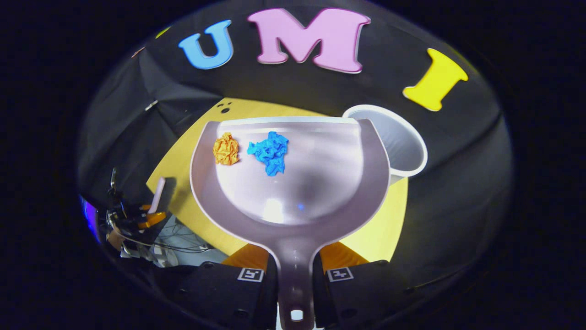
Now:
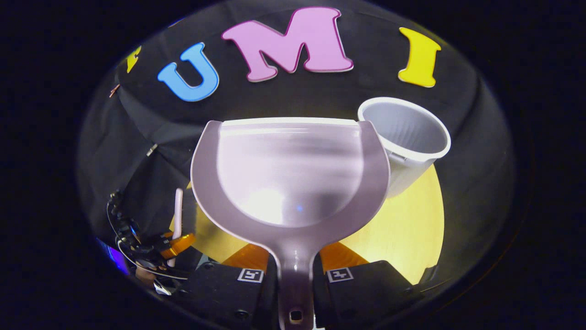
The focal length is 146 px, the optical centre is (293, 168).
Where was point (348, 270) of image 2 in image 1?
on the gripper
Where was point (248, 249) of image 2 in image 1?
on the gripper
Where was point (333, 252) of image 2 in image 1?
on the gripper
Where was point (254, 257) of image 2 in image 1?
on the gripper
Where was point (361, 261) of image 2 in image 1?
on the gripper
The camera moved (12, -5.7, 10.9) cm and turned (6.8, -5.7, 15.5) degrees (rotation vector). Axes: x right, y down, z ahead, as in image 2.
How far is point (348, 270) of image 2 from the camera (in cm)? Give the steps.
In image 1: it moves with the camera, so can't triangulate
Estimated depth ≈ 6.3 cm
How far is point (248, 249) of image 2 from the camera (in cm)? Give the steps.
In image 1: it moves with the camera, so can't triangulate
Estimated depth ≈ 10.0 cm
